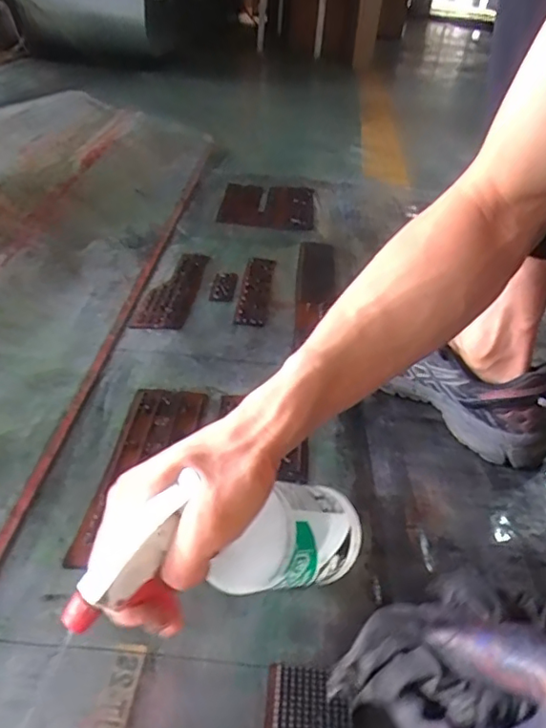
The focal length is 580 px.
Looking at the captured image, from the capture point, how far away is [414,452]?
602 millimetres

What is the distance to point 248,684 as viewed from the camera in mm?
397

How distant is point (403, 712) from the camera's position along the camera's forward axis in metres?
0.30

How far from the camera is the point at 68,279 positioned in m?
0.87

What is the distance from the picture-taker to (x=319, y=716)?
1.231 feet

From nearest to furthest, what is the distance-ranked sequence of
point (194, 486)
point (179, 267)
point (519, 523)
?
point (194, 486) < point (519, 523) < point (179, 267)

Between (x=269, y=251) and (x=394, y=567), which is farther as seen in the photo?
(x=269, y=251)

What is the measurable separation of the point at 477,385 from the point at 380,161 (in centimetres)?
130.3

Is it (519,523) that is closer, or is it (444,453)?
(519,523)

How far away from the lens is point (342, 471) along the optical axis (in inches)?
22.55

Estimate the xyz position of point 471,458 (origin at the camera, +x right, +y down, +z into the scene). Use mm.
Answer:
(209, 99, 614)

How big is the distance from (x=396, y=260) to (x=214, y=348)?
0.40 m

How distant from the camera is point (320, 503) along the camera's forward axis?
0.41 m

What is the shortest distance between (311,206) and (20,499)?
91.8 cm

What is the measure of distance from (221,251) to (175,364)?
1.191 feet

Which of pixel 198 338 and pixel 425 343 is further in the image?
pixel 198 338

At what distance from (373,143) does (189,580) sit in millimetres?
1781

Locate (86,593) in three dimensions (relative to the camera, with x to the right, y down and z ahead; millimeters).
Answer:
(-93, 114, 289)

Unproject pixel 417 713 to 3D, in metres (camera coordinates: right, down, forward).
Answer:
(0.074, 0.178, 0.297)

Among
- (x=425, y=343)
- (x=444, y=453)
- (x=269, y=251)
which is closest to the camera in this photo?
(x=425, y=343)

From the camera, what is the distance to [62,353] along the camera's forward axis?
0.70 meters

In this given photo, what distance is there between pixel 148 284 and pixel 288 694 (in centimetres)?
63.4

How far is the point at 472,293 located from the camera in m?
0.40
